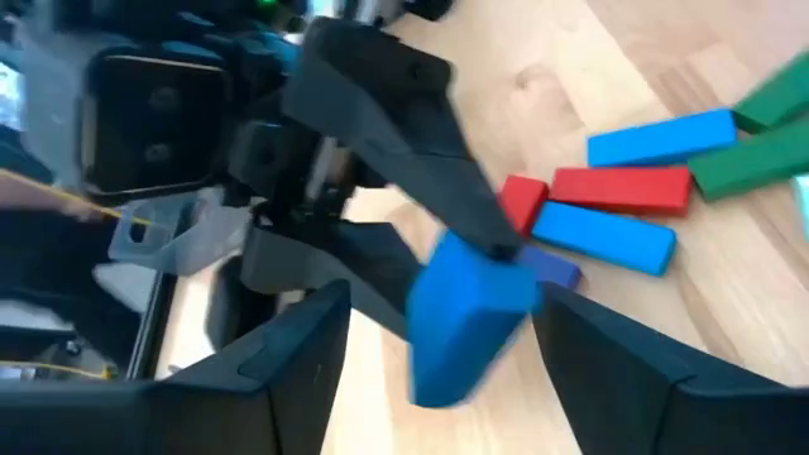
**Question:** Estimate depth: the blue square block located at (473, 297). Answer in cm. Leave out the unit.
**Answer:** 8.2

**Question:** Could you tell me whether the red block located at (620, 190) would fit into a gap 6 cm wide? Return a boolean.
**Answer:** True

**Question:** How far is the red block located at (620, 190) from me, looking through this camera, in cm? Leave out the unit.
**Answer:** 24.0

